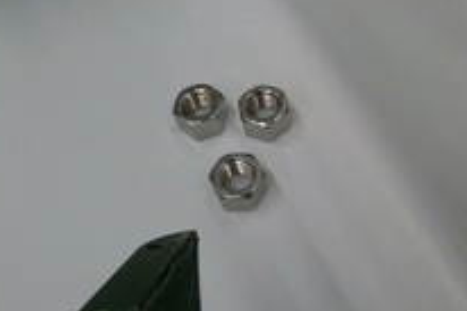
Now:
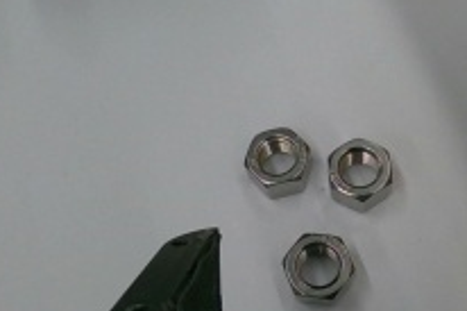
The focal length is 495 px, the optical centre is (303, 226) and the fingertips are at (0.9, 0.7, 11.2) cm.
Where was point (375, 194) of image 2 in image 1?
[276, 121]
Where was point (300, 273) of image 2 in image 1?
[223, 182]
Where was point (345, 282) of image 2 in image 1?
[260, 184]
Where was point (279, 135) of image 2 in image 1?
[199, 90]
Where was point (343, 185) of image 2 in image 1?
[250, 117]
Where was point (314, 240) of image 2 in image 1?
[232, 157]
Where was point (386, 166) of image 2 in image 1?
[283, 101]
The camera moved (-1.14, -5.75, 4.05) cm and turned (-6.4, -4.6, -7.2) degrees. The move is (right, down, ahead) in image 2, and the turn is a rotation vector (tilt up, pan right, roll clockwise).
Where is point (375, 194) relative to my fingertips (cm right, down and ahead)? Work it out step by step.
Same point in image 1: (276, 121)
Lens distortion: small
Without the rotation = (276, 121) rotated by (6.4, 4.6, 7.2) degrees = (333, 62)
Shift in y = 62 - 194 = -132 px
Pixels from centre = 62 - 226 = -164 px
Depth = (focal length * move down - pixels from centre * move ahead) / shift = (495 * (-5.75) - (-164) * 4.05) / (-132) = (-2846.25 - (-664.2)) / (-132) = -2182.05 / (-132) = 16.5 cm
Right of the camera = (x - centre x) * depth / focal length = (375 - 303) * 16.5 / 495 = 2.4 cm
Down from the camera = (y - centre y) * depth / focal length = (194 - 226) * 16.5 / 495 = -1.1 cm
Offset = (right, down, depth) - fingertips = (2.4, -1.1, 16.5) - (0.9, 0.7, 11.2) = (1.5, -1.8, 5.3) cm
Is that point where the fingertips would close? no
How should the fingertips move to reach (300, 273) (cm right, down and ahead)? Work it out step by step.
Same point in image 1: (223, 182)
Lens distortion: small
Without the rotation = (223, 182) rotated by (6.4, 4.6, 7.2) degrees = (272, 119)
Shift in y = 119 - 273 = -154 px
Pixels from centre = 119 - 226 = -107 px
Depth = (focal length * move down - pixels from centre * move ahead) / shift = (495 * (-5.75) - (-107) * 4.05) / (-154) = (-2846.25 - (-433.35)) / (-154) = -2412.9 / (-154) = 15.7 cm
Right of the camera = (x - centre x) * depth / focal length = (300 - 303) * 15.7 / 495 = -0.1 cm
Down from the camera = (y - centre y) * depth / focal length = (273 - 226) * 15.7 / 495 = 1.5 cm
Offset = (right, down, depth) - fingertips = (-0.1, 1.5, 15.7) - (0.9, 0.7, 11.2) = (-1.0, 0.8, 4.5) cm
Is that point where the fingertips would close? no
